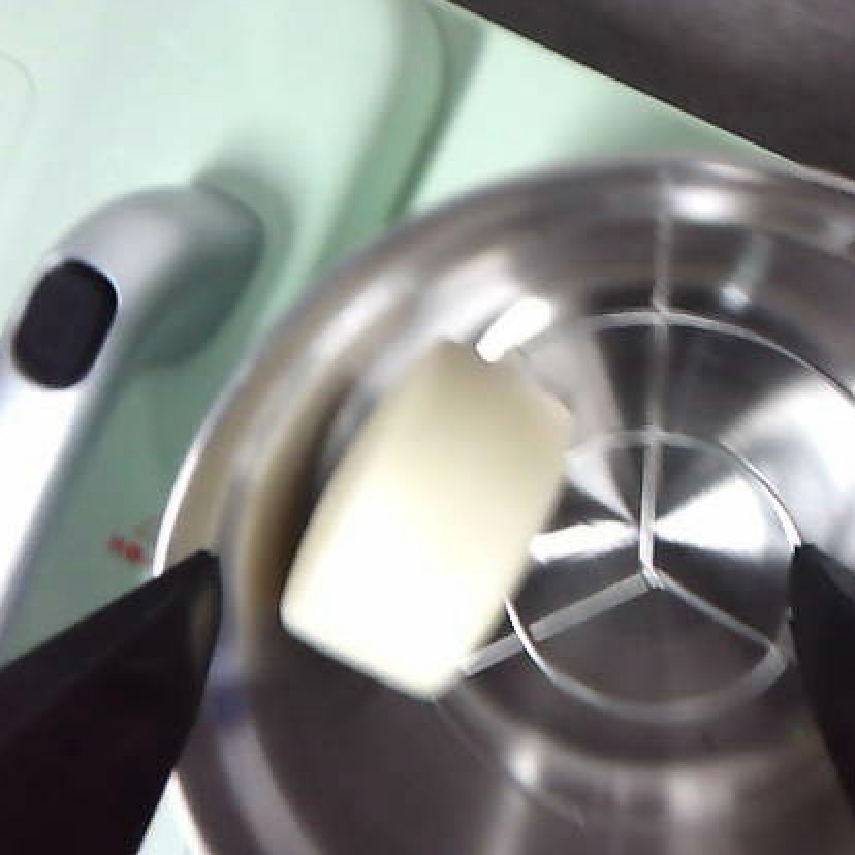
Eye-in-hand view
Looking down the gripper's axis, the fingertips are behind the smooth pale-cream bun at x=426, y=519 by 2.7 centimetres.
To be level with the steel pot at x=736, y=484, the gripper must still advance 5.8 centimetres.
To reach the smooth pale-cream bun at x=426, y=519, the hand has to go left.
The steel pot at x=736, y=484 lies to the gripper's right.
